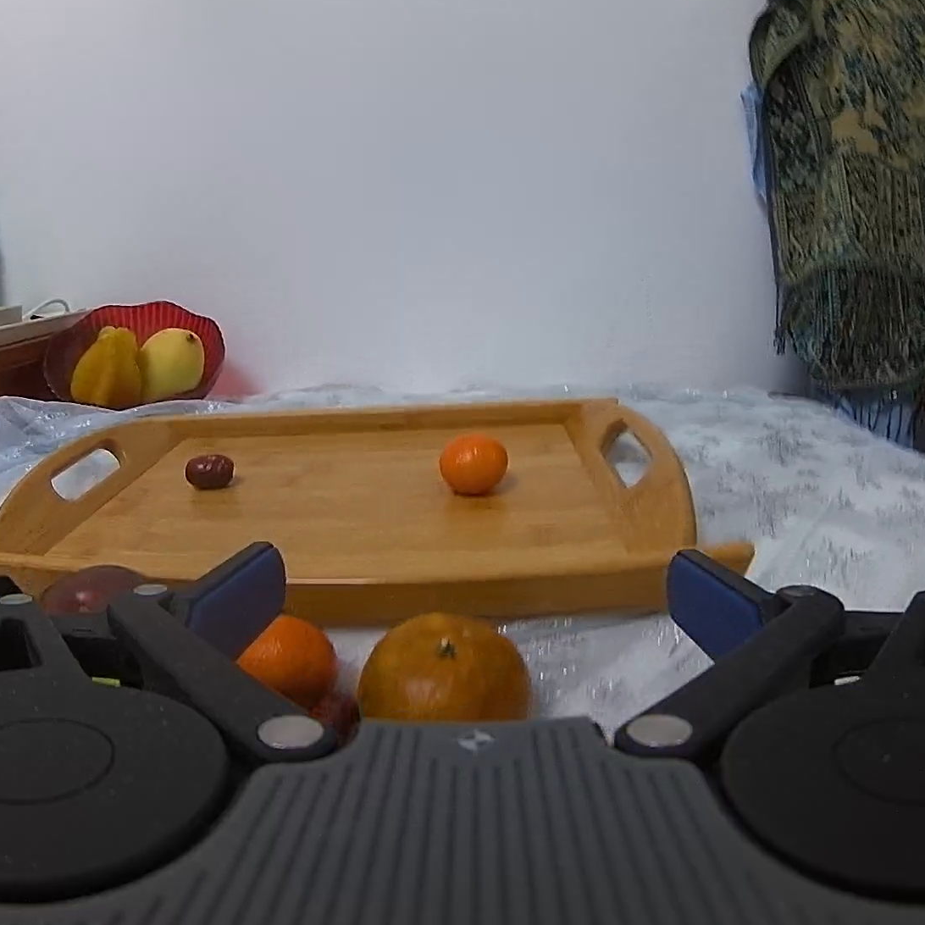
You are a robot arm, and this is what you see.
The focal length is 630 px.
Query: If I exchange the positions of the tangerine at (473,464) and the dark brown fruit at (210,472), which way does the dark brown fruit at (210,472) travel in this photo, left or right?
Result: right
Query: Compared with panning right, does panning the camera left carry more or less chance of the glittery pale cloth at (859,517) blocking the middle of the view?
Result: less
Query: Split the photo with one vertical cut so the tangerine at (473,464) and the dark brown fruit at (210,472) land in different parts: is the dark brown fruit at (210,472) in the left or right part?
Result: left
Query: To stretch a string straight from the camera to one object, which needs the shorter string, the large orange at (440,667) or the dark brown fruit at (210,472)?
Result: the large orange
